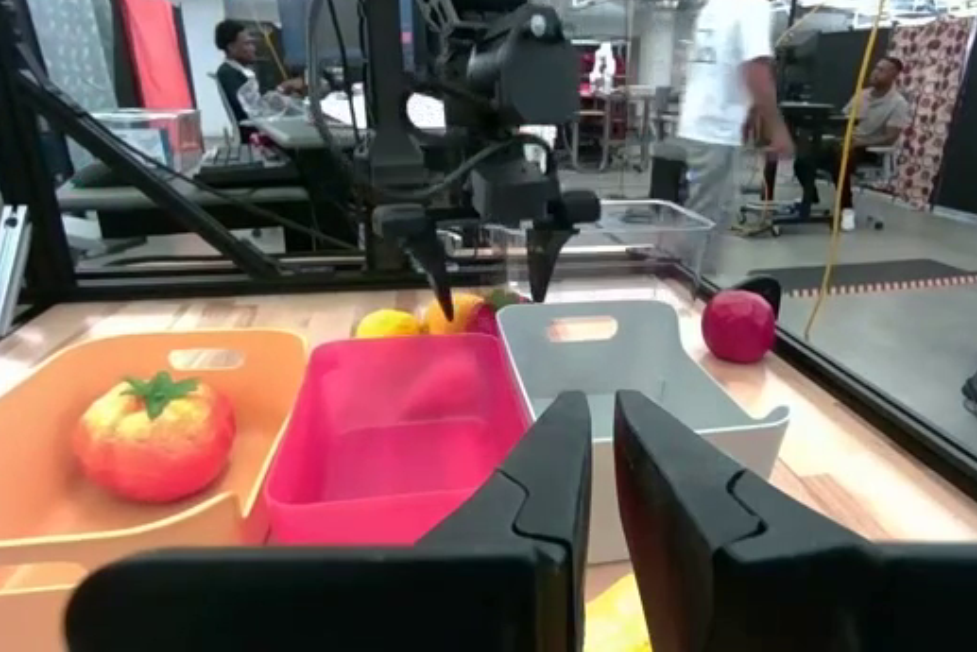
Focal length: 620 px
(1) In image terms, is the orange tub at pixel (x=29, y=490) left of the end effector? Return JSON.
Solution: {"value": true}
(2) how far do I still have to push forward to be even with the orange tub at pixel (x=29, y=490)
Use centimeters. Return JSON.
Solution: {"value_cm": 17.2}
